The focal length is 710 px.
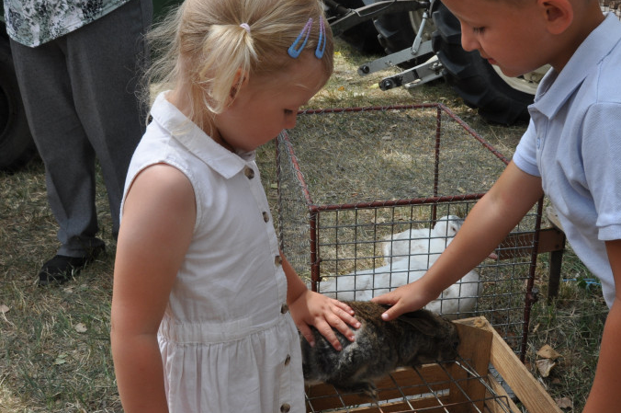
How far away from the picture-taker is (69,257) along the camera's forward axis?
3.36 m

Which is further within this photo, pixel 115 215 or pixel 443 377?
pixel 115 215

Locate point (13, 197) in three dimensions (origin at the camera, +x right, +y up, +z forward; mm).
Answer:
(-1709, 54, 4160)

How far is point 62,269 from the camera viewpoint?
131 inches

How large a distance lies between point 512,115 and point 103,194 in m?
2.90

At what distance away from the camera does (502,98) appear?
197 inches

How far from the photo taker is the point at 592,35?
1.21 m

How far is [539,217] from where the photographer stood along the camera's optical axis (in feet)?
7.87

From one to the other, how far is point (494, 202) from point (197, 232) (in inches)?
29.7

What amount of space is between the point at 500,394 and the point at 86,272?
81.5 inches

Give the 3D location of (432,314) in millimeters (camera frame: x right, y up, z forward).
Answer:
(356, -314, 2055)

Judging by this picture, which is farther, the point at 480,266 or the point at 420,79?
the point at 420,79

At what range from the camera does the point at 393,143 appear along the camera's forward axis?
16.2 feet

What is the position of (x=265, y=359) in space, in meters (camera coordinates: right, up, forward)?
(-0.09, -0.32, 1.48)

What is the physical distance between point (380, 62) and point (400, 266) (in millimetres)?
3377

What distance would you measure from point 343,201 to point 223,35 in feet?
9.41

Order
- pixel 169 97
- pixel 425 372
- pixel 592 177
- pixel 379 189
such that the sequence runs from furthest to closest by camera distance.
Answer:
pixel 379 189
pixel 425 372
pixel 169 97
pixel 592 177

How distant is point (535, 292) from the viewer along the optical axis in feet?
9.57

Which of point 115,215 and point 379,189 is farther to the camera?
point 379,189

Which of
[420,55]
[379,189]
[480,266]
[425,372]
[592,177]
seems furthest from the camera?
[420,55]

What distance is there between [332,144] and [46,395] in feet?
9.28

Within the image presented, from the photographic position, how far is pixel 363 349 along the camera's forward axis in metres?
1.81

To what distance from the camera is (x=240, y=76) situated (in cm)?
124
